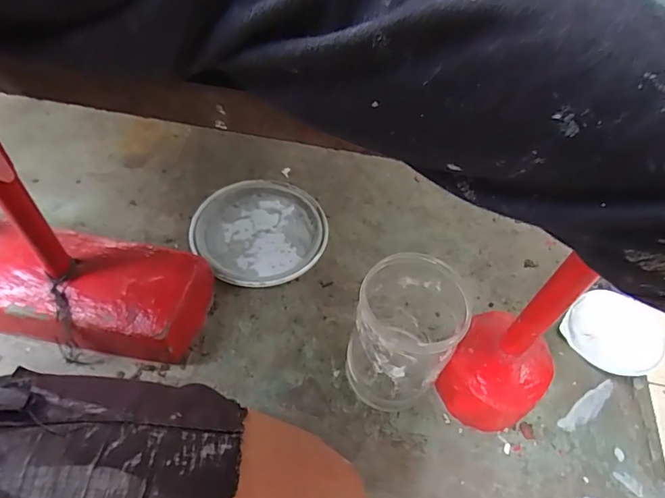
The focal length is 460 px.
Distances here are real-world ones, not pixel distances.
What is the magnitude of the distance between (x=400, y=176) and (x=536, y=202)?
0.58m

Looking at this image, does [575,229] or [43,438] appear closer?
[575,229]

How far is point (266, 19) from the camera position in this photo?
14.8 centimetres

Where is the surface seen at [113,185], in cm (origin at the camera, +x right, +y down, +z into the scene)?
(-31.5, -9.2, 65.8)

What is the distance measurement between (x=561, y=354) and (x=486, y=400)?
0.568ft

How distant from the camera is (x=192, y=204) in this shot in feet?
2.13

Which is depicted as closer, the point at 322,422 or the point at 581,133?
the point at 581,133

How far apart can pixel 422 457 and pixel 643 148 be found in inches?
16.14

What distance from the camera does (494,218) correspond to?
0.69 metres

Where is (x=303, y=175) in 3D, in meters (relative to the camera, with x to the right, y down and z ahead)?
(-0.045, -0.112, 0.701)

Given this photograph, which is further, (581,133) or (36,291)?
(36,291)

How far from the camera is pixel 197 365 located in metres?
0.51

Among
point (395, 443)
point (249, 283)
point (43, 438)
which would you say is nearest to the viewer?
point (43, 438)

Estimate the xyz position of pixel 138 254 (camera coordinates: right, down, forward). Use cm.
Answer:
(-21.7, 0.6, 51.3)

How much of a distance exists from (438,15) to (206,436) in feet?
0.97

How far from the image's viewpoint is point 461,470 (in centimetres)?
45.9

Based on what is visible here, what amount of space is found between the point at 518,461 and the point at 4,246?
0.60 meters

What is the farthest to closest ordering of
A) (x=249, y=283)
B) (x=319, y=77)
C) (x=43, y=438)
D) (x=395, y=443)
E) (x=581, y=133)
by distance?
(x=249, y=283) → (x=395, y=443) → (x=43, y=438) → (x=319, y=77) → (x=581, y=133)

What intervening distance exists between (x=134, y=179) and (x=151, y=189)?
3.1cm

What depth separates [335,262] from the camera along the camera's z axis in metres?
0.61

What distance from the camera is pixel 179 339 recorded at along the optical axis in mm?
495

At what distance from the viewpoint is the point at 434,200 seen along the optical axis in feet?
2.26

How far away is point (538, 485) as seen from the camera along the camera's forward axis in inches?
17.87
